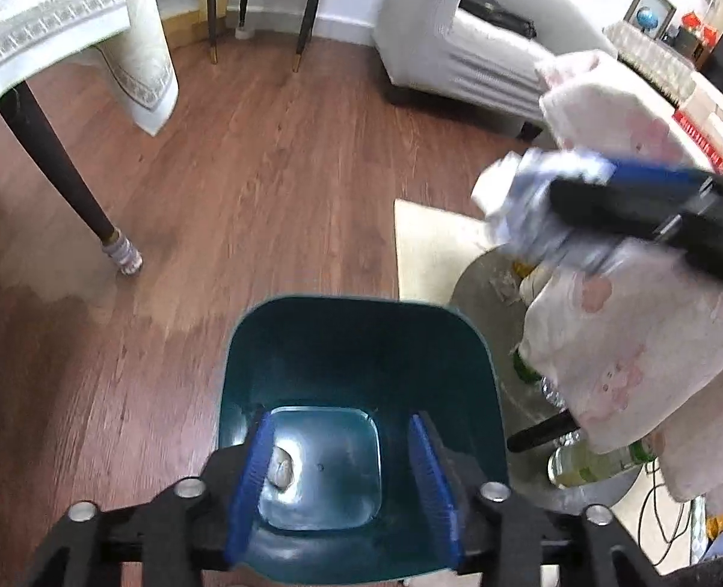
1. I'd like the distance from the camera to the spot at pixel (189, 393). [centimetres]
The camera is separated from the spot at pixel (189, 393) by 49.2 cm.
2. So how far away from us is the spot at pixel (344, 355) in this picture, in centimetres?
The depth of the spot at pixel (344, 355) is 41.3 cm.
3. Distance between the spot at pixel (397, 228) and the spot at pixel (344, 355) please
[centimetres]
From the spot at pixel (397, 228) to the spot at pixel (344, 355) it is 42.6 cm.
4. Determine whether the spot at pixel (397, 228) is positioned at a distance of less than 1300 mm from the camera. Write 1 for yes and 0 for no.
1
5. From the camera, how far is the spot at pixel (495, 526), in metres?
The spot at pixel (495, 526) lies at roughly 0.063 m from the camera.
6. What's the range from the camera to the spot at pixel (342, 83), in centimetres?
From the lens, the spot at pixel (342, 83) is about 110.2 cm away.
